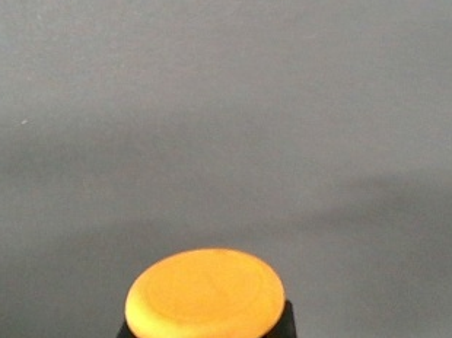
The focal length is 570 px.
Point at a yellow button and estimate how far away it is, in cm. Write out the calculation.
Position in the image: (201, 300)
Opposite edges: (126, 309), (283, 295)
Span in the image = sqrt((283 - 126)^2 + (309 - 295)^2) = 158 px
Real span: about 3.8 cm
Distance = focal length * real span / span in the image = 570 * 3.8 / 158 = 13.7 cm
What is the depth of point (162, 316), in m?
0.131
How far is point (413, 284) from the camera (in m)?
0.258
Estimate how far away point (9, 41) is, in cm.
24.4
